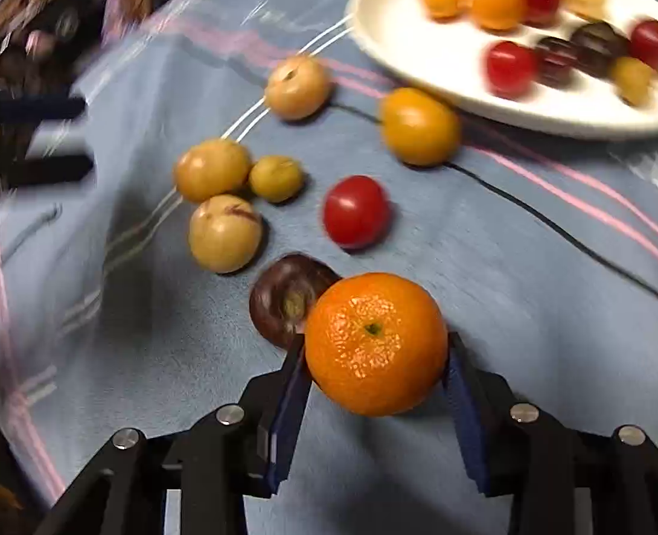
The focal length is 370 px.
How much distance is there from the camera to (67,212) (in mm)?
276

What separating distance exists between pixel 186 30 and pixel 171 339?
366 millimetres

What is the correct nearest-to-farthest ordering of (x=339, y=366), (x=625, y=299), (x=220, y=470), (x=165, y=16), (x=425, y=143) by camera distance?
(x=220, y=470)
(x=339, y=366)
(x=625, y=299)
(x=425, y=143)
(x=165, y=16)

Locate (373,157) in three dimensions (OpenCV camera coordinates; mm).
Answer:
(24, -59, 193)

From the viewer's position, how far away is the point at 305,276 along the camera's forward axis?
152 mm

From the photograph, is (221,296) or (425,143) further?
(221,296)

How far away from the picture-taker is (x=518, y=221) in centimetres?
15.1

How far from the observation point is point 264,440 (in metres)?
0.075

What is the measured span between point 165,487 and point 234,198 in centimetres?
14.2

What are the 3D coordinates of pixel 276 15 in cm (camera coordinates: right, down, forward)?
(-6.0, -24.4, 30.1)

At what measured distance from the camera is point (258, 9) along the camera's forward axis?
1.050 ft

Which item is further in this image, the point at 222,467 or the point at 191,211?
the point at 191,211

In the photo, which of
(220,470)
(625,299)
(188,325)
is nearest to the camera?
(220,470)

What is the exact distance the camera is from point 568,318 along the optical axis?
12.8cm

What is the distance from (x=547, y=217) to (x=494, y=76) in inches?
3.10

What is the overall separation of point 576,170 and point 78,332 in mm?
314

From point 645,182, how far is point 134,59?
0.521 meters

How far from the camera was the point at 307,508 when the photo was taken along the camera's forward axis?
0.132 meters

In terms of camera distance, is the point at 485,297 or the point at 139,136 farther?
the point at 139,136

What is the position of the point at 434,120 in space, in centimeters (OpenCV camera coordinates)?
(4.8, -6.9, 16.0)

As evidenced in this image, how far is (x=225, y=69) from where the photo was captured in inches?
10.99

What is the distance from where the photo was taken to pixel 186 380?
0.172 metres

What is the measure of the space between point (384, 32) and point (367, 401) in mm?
231
